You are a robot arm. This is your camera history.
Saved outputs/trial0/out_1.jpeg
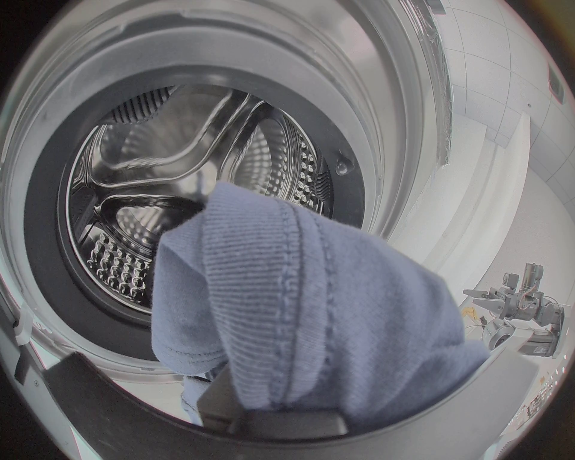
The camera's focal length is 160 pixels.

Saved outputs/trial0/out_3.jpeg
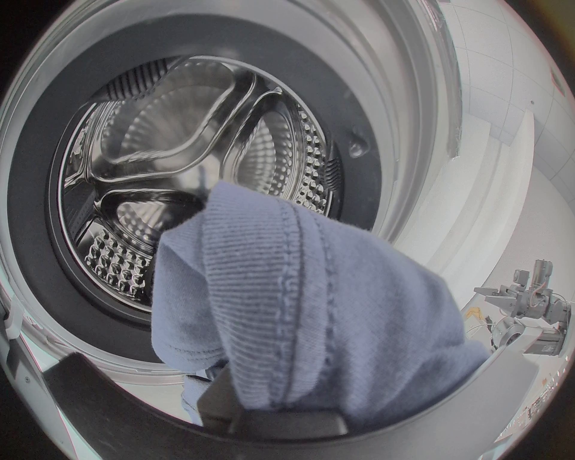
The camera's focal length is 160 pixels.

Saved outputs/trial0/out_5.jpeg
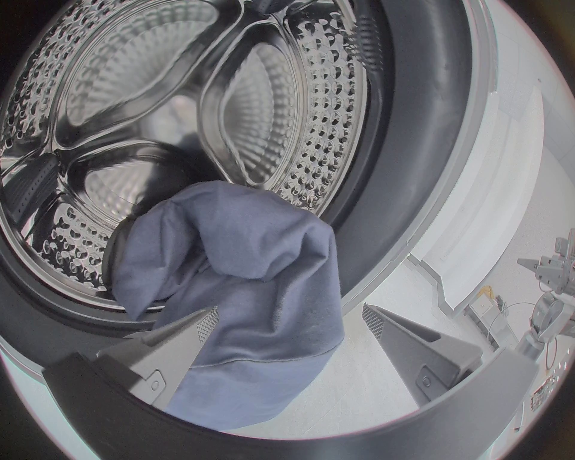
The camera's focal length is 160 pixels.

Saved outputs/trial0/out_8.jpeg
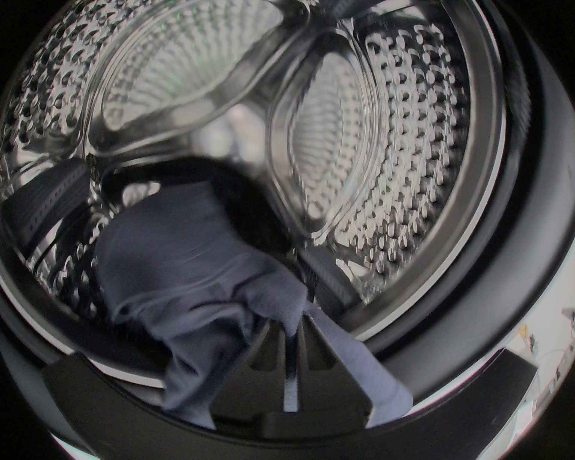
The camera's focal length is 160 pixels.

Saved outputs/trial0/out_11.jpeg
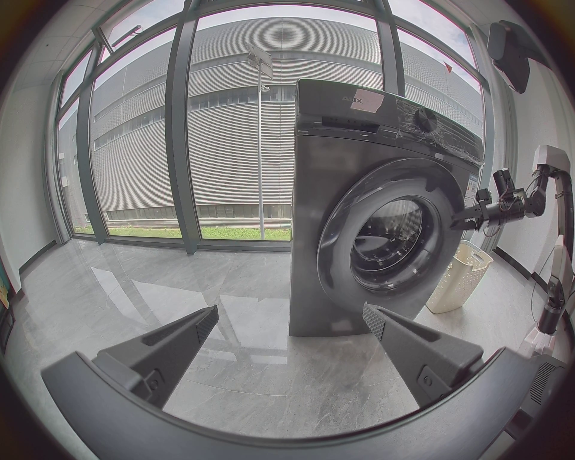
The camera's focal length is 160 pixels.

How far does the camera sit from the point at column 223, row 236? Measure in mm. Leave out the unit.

1264

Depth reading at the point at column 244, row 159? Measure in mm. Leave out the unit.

994

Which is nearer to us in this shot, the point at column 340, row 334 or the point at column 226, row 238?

point at column 340, row 334

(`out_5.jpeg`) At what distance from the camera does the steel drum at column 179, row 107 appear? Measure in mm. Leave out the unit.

158

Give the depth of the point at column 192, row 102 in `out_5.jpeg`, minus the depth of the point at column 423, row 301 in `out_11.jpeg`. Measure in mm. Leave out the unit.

-320

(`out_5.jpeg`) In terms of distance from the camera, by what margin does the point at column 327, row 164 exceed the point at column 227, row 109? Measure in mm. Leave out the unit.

68

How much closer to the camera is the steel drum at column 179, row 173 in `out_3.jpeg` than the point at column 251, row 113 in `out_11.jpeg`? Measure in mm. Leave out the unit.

611

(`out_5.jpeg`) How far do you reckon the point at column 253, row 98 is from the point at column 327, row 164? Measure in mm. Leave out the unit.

194

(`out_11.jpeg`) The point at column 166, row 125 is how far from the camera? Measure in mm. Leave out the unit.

726

